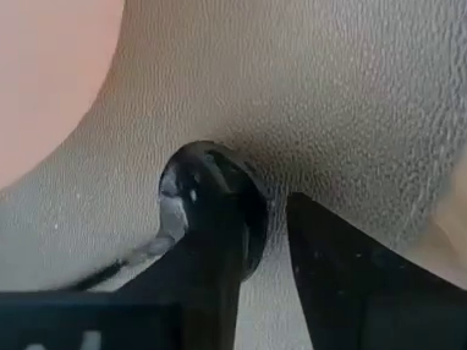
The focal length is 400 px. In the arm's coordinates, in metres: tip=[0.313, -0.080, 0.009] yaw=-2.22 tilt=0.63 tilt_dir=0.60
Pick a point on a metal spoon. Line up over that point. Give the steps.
Metal spoon: at (199, 185)
Spot straight below the gripper: (269, 207)
Error right in the picture ≈ -0.016 m
Error up in the picture ≈ 0.006 m
Picture right, in the arm's axes = (cos(yaw), sin(yaw)) = (cos(-2.22), sin(-2.22)) = (-0.605, -0.797)
Picture up, in the arm's axes = (-sin(yaw), cos(yaw)) = (0.797, -0.605)
Move = error right · picture right + error up · picture up = -0.016 · (-0.605, -0.797) + 0.006 · (0.797, -0.605) = (0.014, 0.009) m
New position = tip + move = (0.313, -0.080) + (0.014, 0.009) = (0.327, -0.071) m
Length of the move = √(0.014² + 0.009²) = 0.017 m
Lined up to begin with (within 0.02 m)? 0.017 < 0.02, so yes
